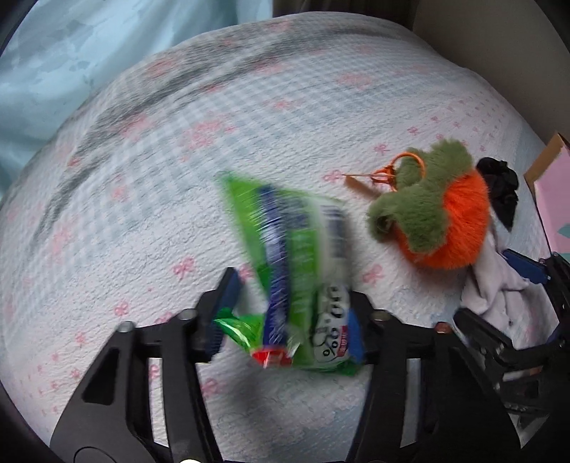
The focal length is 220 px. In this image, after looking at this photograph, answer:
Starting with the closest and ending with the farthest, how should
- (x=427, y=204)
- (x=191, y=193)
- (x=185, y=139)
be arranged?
(x=427, y=204) → (x=191, y=193) → (x=185, y=139)

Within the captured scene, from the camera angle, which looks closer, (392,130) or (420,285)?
(420,285)

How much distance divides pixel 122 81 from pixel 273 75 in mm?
220

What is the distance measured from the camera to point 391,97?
0.724ft

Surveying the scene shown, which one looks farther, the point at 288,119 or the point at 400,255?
the point at 288,119

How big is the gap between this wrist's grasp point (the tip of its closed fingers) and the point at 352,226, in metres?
0.054

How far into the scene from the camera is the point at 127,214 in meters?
0.145

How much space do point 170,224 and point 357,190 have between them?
0.136 metres

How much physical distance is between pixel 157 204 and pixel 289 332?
0.140m

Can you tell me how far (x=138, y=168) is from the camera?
6.61 inches

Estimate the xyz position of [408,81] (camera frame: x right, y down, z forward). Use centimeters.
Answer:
(18.7, -21.1, 24.8)

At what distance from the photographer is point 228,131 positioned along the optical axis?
18.4 centimetres

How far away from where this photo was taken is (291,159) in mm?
166

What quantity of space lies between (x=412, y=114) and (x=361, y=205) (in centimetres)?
15.9

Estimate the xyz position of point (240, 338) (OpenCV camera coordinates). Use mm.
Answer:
(-16, 41, 67)

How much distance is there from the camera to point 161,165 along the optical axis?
0.168m

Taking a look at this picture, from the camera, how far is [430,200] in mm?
96

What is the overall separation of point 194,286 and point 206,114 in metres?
0.171

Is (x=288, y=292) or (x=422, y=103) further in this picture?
(x=422, y=103)

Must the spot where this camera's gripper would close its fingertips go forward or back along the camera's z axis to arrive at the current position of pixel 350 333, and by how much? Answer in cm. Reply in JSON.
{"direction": "back", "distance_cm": 5.8}

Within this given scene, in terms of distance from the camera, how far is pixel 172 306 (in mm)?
114

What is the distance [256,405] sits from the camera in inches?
3.43

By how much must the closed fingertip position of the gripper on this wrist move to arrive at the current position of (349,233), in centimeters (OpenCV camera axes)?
(4.1, -2.6, 0.7)

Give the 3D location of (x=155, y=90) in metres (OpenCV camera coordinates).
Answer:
(-0.165, -0.164, 0.207)

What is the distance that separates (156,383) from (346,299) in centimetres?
12.4

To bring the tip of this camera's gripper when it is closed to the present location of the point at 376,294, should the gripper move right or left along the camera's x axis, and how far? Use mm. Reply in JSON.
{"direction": "right", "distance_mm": 54}

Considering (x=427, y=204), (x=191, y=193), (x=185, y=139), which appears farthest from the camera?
(x=185, y=139)
